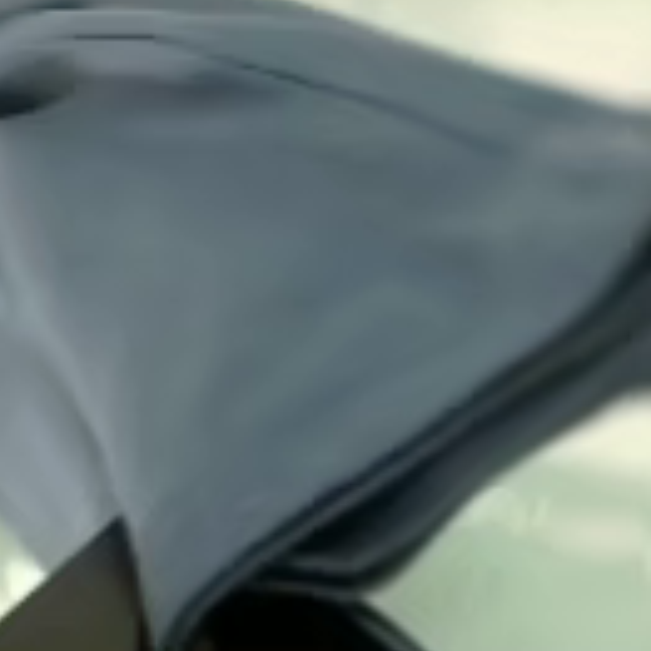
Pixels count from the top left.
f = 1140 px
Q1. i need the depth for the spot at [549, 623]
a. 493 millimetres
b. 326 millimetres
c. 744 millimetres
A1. b. 326 millimetres

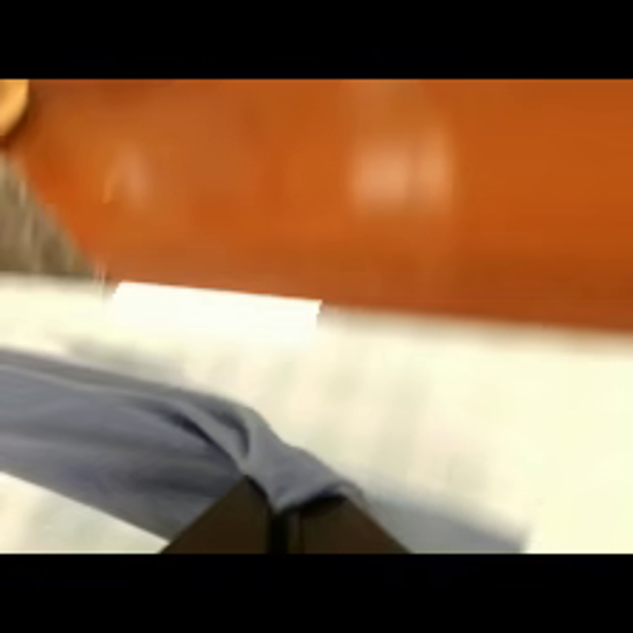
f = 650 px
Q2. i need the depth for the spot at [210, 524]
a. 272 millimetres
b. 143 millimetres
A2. b. 143 millimetres

